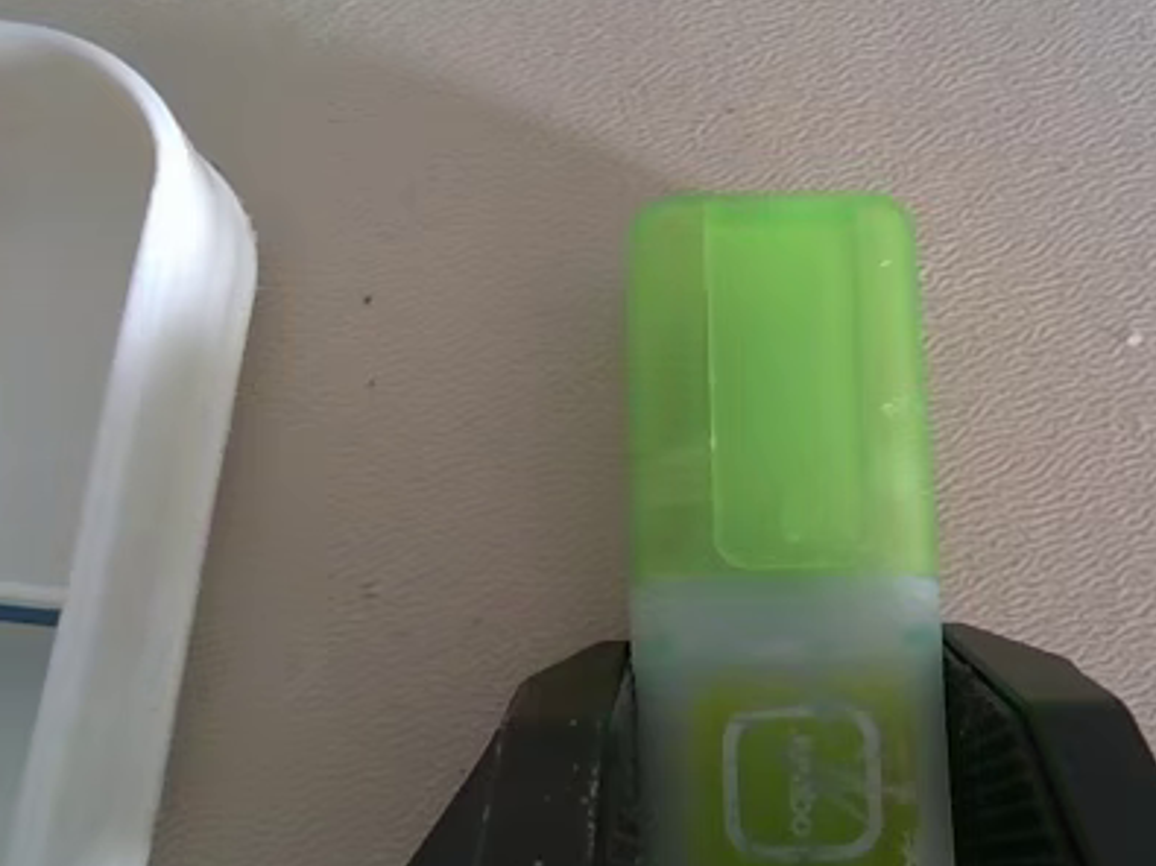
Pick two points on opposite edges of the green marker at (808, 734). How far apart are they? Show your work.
Real size ≈ 2.2 cm
Opposite edges: (643, 736), (944, 733)
Size in the image = √((944 − 643)² + (736 − 733)²) = 301 px
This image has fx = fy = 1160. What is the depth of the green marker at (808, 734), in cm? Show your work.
Depth = focal length × real size / size in the image = 1160 × 2.2 / 301 = 8.5 cm
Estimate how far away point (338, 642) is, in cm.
10.4
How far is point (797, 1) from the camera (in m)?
0.12
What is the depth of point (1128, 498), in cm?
10.8
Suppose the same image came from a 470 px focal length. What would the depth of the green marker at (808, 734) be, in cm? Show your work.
Depth = focal length × real size / size in the image = 470 × 2.2 / 301 = 3.4 cm
